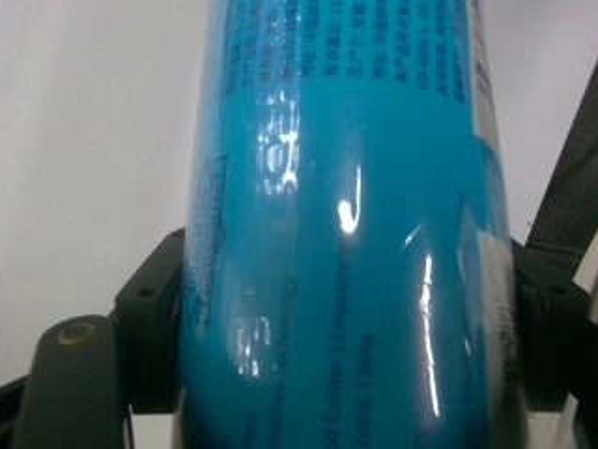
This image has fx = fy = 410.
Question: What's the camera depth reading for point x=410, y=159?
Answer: 6.4 centimetres

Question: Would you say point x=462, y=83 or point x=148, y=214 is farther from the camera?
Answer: point x=148, y=214

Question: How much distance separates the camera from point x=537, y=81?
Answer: 25.4 centimetres

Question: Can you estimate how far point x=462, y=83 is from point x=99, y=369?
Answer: 7.5 centimetres

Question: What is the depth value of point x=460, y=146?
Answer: 6.8 centimetres

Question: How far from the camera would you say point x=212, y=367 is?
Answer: 6.4 centimetres

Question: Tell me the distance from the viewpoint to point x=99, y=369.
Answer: 5.9 centimetres

